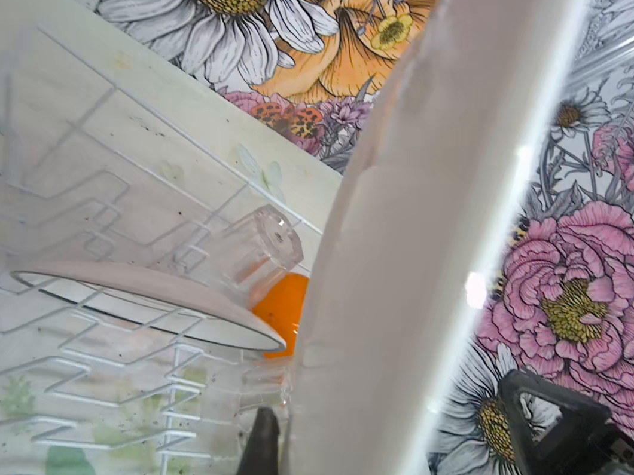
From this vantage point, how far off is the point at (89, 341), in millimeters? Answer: Around 317 millimeters.
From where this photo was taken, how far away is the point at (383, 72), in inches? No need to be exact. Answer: Around 27 inches.
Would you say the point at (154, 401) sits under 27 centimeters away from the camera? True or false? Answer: False.
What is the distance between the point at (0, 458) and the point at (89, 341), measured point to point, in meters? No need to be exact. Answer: Around 0.09 meters.
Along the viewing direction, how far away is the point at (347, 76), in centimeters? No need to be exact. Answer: Around 66 centimeters.
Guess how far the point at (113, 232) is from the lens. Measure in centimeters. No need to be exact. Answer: Around 37 centimeters.
